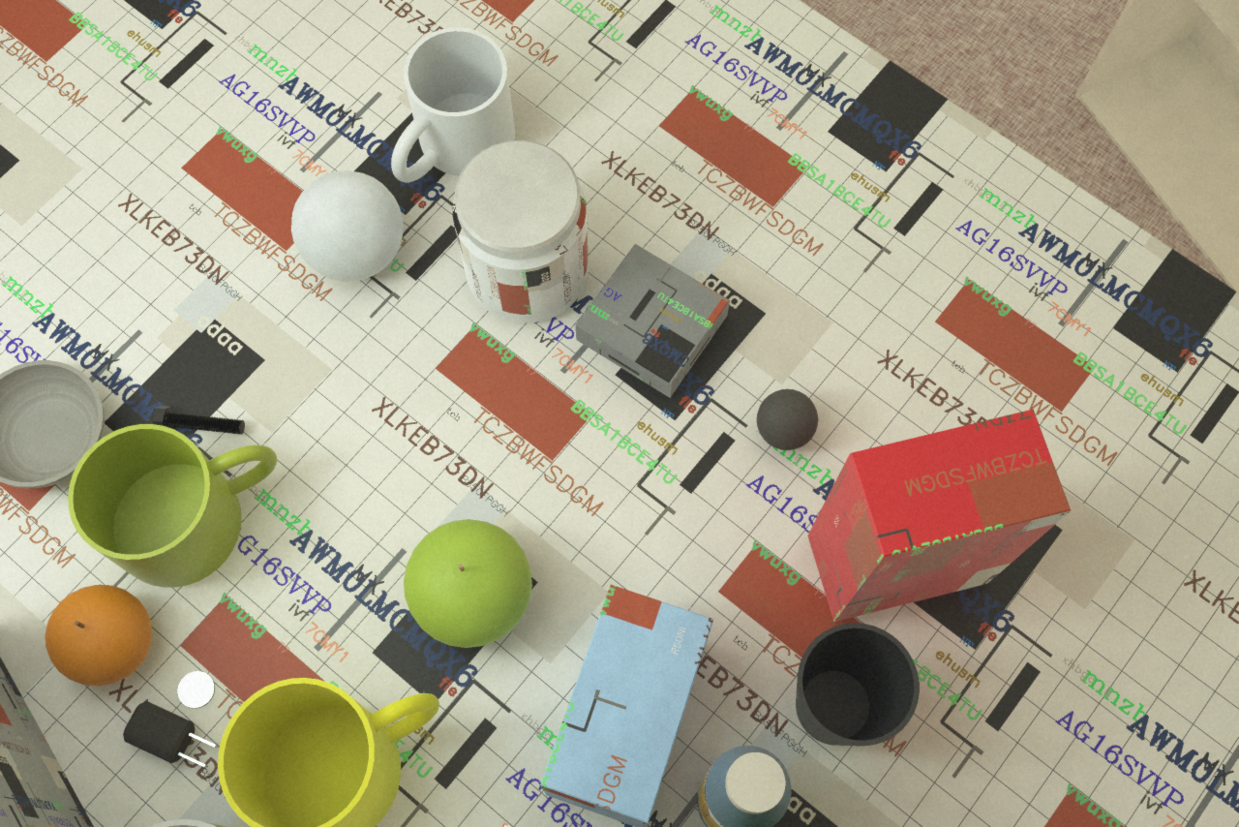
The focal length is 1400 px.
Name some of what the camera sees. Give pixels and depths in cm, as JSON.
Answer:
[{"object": "plug", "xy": [161, 733], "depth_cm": 84.5}, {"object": "ball", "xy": [787, 419], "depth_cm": 89.2}]

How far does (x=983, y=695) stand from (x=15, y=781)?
0.566 meters

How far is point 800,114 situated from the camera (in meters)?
1.010

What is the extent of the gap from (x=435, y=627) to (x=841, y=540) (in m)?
0.244

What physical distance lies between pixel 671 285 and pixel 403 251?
0.190m

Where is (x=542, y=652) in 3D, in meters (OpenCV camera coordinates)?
(-0.048, 0.150, 0.881)

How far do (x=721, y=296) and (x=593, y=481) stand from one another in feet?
0.490

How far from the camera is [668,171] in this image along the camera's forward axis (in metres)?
0.994

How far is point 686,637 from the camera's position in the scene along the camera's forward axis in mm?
810

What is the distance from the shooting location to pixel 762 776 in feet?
2.372

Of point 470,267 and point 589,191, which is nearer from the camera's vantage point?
point 470,267

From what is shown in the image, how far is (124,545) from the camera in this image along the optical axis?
0.898 metres

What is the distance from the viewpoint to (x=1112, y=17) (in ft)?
6.266

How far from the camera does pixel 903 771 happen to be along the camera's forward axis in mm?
857

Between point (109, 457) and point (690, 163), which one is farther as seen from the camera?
point (690, 163)

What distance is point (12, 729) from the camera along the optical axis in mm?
812

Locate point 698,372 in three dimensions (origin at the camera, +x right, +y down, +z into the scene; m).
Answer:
(0.053, -0.028, 0.944)

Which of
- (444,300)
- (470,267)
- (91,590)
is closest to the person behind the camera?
(91,590)
